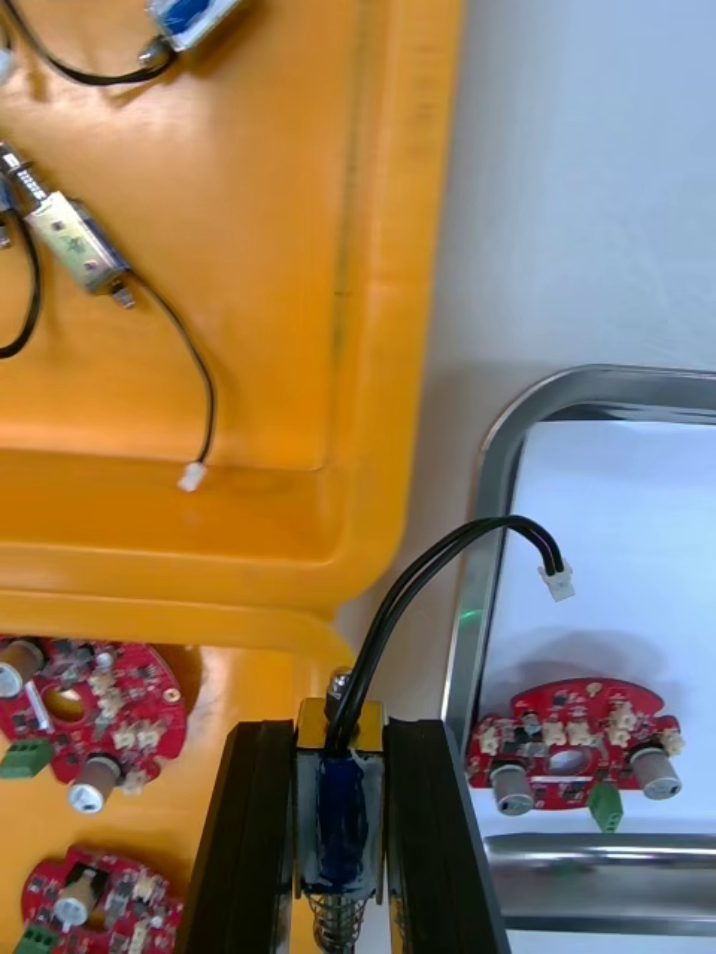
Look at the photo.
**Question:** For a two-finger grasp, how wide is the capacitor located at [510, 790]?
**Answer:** 16 mm

